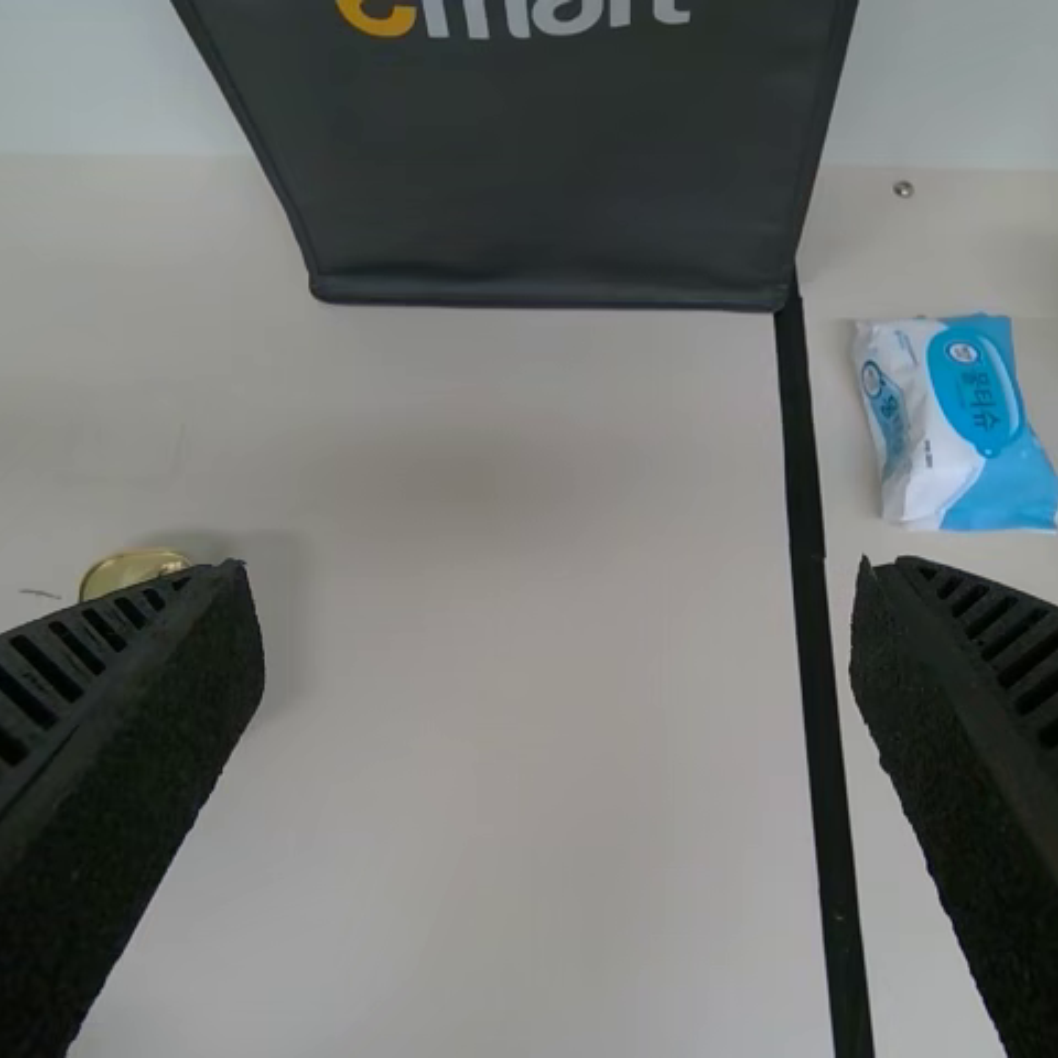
Q1. In pixel coordinates where y counts downward from the top row, which of the wipes pack or the black strip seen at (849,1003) has the larger y value?
A1. the black strip

Q2. Which of the wipes pack or the black strip leaves more empty space between itself and the top of the image?
A2. the black strip

